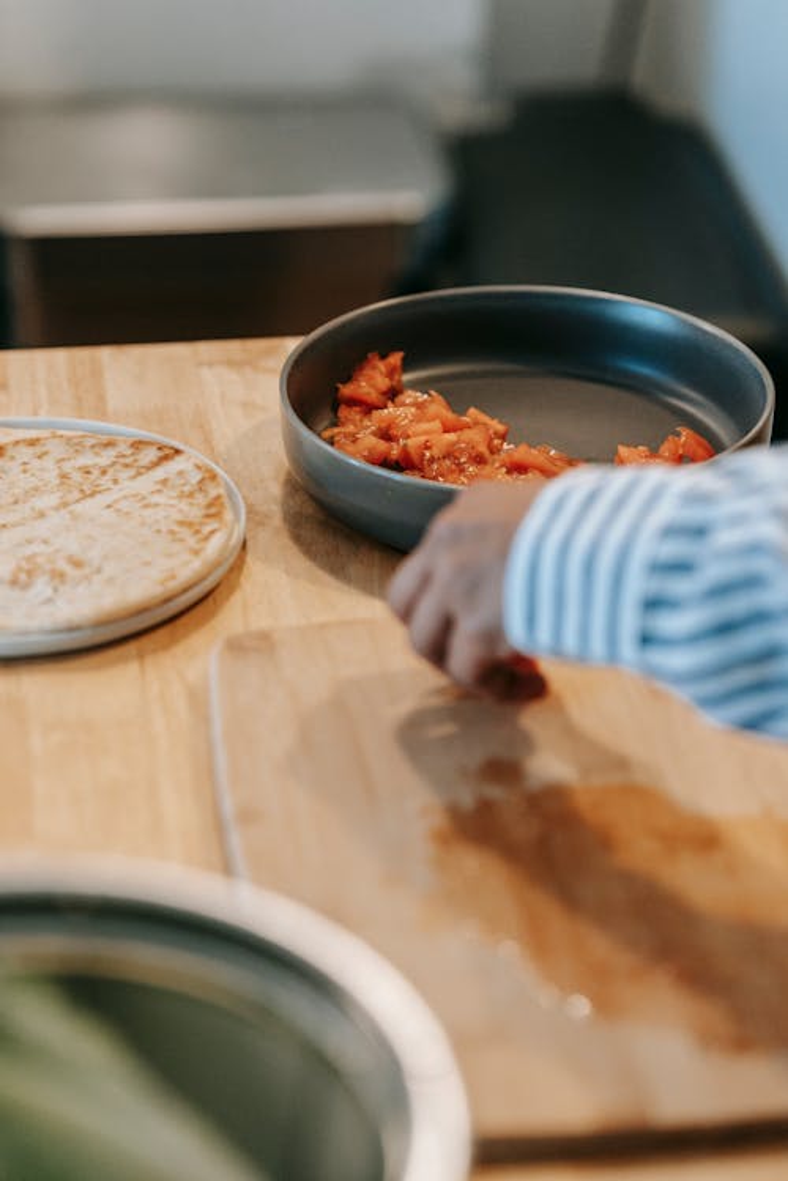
How far from the camera would you say the gray metal pan at [522, 381] is (feet)? A rough figure will do. The scene depth at the gray metal pan at [522, 381] is 4 feet.
